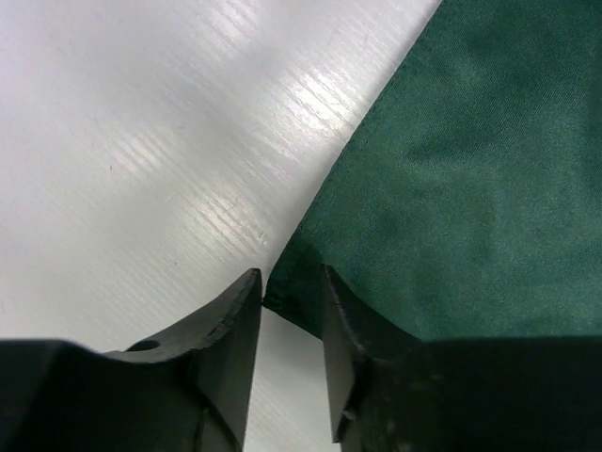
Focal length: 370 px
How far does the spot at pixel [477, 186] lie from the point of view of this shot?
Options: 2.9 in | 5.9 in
5.9 in

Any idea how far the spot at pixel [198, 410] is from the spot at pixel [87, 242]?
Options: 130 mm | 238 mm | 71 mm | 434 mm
130 mm

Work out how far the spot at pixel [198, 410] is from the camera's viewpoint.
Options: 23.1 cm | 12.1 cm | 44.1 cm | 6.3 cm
6.3 cm

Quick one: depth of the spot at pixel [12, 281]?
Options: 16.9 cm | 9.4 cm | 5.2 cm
16.9 cm

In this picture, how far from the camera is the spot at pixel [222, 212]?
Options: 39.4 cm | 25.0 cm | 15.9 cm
15.9 cm

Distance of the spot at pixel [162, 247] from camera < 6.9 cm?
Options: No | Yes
No

